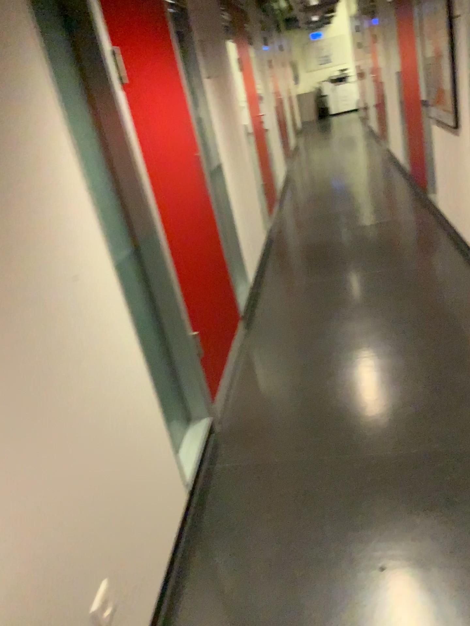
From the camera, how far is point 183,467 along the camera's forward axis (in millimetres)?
2057

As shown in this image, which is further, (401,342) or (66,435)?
(401,342)

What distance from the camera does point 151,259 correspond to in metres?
2.07

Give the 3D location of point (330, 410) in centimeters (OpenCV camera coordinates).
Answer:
(44, 47, 237)

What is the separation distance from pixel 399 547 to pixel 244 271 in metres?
2.52

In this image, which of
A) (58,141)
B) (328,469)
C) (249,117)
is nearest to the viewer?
(58,141)

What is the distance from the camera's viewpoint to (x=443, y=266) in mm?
3406

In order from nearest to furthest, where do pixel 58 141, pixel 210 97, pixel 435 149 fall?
pixel 58 141 < pixel 210 97 < pixel 435 149

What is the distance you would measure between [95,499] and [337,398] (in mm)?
1400

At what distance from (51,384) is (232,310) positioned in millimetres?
2098

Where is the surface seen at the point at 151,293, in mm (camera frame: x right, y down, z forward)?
(-332, -52, 2115)

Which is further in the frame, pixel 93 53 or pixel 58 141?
pixel 93 53

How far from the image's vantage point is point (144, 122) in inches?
82.9

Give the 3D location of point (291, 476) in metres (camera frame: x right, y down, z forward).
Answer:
(0.22, 0.67, 2.04)

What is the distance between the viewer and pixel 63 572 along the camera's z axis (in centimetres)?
115

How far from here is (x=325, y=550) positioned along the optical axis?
169 centimetres

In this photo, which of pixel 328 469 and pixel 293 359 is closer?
pixel 328 469

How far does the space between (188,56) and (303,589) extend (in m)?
2.83

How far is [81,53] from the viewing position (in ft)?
5.82

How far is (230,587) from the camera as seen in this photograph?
1649 millimetres

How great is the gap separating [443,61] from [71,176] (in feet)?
9.21

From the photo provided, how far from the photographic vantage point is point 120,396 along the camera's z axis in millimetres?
1538

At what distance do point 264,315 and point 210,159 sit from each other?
1.06 meters
